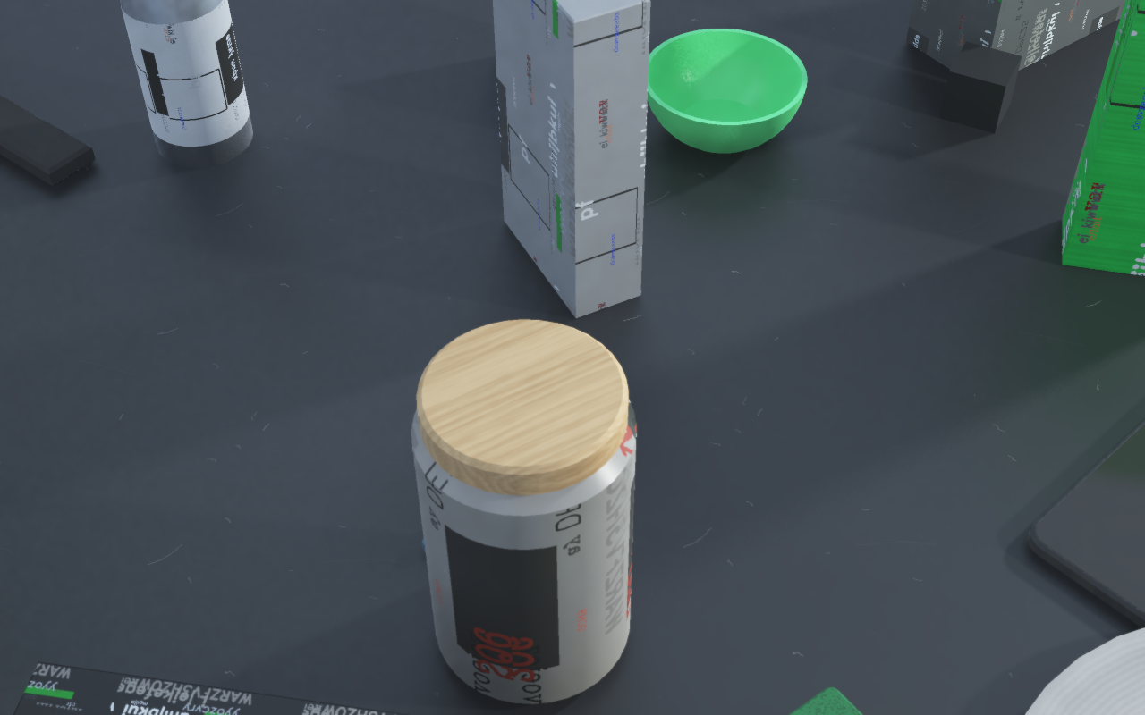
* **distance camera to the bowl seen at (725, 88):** 89.4 cm.
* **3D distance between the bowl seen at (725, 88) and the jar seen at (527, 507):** 43.7 cm.
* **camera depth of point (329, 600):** 65.3 cm.
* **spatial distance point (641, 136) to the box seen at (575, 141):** 3.6 cm.
